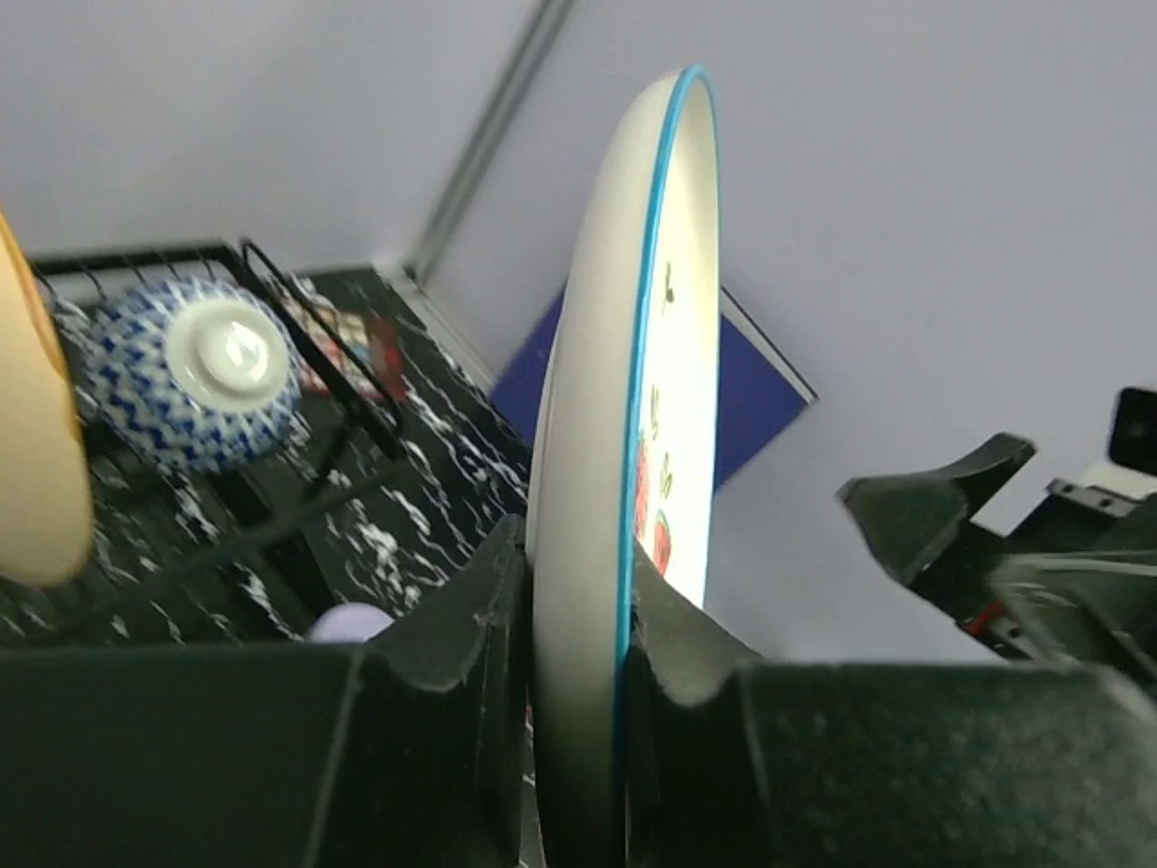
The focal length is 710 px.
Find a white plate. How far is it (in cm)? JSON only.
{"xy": [624, 442], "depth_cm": 9.7}
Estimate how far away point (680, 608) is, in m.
0.094
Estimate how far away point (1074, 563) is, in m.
0.251
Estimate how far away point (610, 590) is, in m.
0.094
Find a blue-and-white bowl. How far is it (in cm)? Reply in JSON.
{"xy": [190, 366], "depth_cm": 36.5}
